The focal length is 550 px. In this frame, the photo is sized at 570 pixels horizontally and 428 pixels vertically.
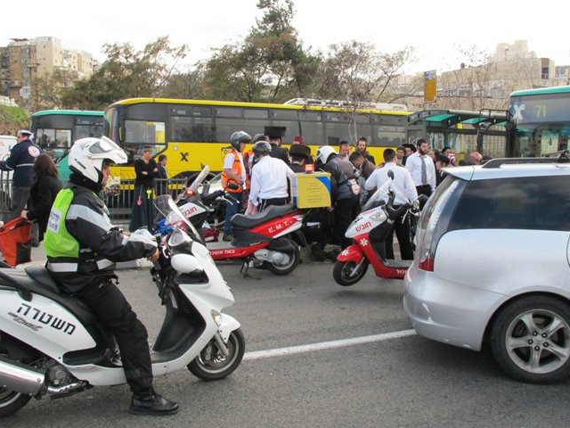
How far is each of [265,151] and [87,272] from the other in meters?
4.95

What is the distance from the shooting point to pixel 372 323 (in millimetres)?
5557

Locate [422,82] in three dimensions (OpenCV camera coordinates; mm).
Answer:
(6941, -6630, 27668)

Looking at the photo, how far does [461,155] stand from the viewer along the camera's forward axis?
18.3m

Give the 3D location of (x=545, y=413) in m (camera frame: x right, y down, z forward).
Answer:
(1.71, 1.31, 3.62)

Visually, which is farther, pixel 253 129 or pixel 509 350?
pixel 253 129

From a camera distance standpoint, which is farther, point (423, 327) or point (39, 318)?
point (423, 327)

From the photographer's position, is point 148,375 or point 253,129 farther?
point 253,129

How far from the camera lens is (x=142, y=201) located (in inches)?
411

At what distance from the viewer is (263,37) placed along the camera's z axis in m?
28.9

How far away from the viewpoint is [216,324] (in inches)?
151

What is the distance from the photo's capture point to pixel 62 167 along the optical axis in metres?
16.8

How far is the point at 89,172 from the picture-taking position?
3.42 m

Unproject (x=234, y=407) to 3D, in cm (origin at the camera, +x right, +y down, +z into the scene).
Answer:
(-34, 130, 365)

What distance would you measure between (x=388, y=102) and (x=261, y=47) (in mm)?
7264

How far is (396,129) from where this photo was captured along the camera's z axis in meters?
22.0

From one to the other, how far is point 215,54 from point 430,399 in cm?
2774

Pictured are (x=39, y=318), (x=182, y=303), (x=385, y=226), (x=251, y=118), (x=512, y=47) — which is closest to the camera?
(x=39, y=318)

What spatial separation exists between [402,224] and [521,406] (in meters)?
4.30

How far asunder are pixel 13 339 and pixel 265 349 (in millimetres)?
2117

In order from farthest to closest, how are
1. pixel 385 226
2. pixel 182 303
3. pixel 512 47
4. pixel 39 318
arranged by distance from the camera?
pixel 512 47 → pixel 385 226 → pixel 182 303 → pixel 39 318

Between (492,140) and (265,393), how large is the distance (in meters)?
13.1

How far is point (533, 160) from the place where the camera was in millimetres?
4574
